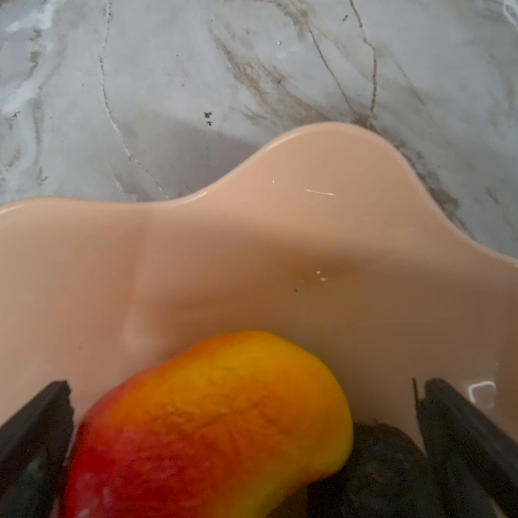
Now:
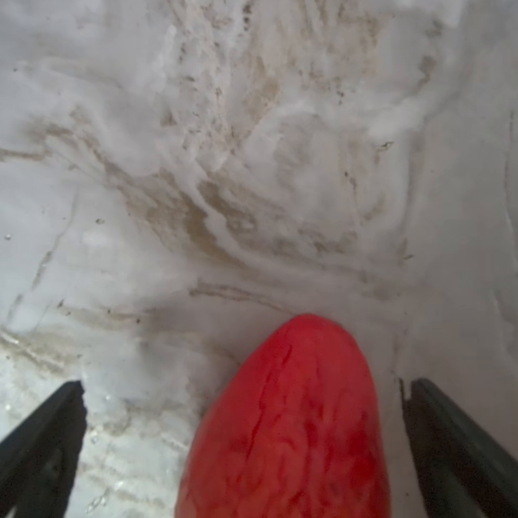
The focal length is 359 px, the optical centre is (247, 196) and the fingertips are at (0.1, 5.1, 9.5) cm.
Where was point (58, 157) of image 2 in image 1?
out of view
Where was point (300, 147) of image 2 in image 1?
out of view
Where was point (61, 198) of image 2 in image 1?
out of view
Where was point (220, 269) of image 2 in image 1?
out of view
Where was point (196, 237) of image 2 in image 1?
out of view
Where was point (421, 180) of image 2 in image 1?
[44, 125]
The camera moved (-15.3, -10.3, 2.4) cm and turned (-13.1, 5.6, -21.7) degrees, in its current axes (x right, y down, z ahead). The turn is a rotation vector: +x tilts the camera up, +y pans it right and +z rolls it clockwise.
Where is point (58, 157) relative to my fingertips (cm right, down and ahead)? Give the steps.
Same point in image 1: out of view, so can't triangulate
Estimated depth ≈ 11.8 cm
Right of the camera = (x - centre x) * depth / focal length = (58 - 247) * 11.8 / 359 = -6.2 cm
Down from the camera = (y - centre y) * depth / focal length = (157 - 196) * 11.8 / 359 = -1.3 cm
From the fingertips = (right, down, depth) - fingertips = (-6.2, -1.3, 11.8) - (0.1, 5.1, 9.5) = (-6.3, -6.4, 2.3) cm
Between the fingers? no
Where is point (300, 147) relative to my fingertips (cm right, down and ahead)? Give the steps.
Same point in image 1: out of view, so can't triangulate
Estimated depth ≈ 12.5 cm
Right of the camera = (x - centre x) * depth / focal length = (300 - 247) * 12.5 / 359 = 1.8 cm
Down from the camera = (y - centre y) * depth / focal length = (147 - 196) * 12.5 / 359 = -1.7 cm
From the fingertips = (right, down, depth) - fingertips = (1.8, -1.7, 12.5) - (0.1, 5.1, 9.5) = (1.7, -6.8, 3.0) cm
Between the fingers? no
